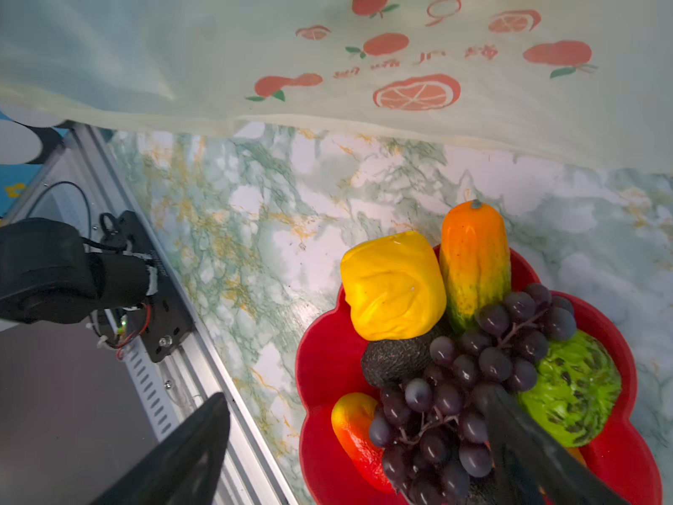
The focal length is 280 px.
<question>Should someone behind the camera, looking the same way, grab the fruits at pixel (454, 349) with their left or right hand to avoid reaching across their body?</question>
<answer>right</answer>
<question>Explaining to a person looking back at the camera: is the green round fruit at pixel (572, 388) on their right or left relative to the yellow fruit at pixel (393, 284)?</question>
<answer>left</answer>
<question>For someone facing the camera, would it be right to tell them the yellow fruit at pixel (393, 284) is on their right compared to the green round fruit at pixel (572, 388)?</question>
<answer>yes</answer>
<question>If the gripper was sweeping rightward in the camera view to line up with the fruits at pixel (454, 349) and stopped now, which describes its error, overshot or stopped short?</question>
<answer>stopped short</answer>
